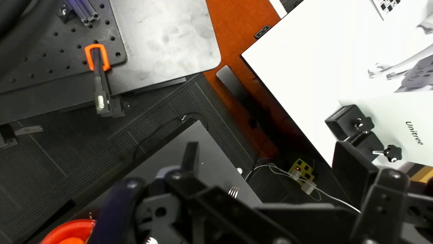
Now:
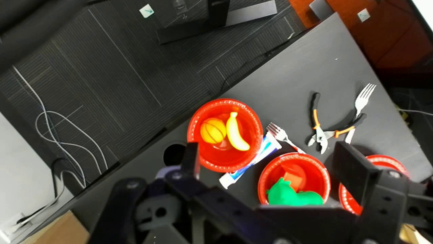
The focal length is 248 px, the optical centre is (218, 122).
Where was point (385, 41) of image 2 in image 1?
hidden
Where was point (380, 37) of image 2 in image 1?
hidden
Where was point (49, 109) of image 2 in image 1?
out of view
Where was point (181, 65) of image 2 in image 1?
[89, 132]
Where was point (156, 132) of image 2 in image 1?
[61, 205]
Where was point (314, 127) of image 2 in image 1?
hidden
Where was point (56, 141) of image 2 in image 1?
out of view
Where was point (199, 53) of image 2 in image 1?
[109, 119]
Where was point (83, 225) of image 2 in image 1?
out of view
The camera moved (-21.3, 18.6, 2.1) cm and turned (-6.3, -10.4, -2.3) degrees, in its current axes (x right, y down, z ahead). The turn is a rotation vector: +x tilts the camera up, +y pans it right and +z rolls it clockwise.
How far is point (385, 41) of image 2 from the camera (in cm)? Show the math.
Same point in image 1: hidden, so can't triangulate
Depth by eye ≈ 121.1 cm
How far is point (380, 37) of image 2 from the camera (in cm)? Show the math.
Same point in image 1: hidden, so can't triangulate
Depth by eye ≈ 123.5 cm
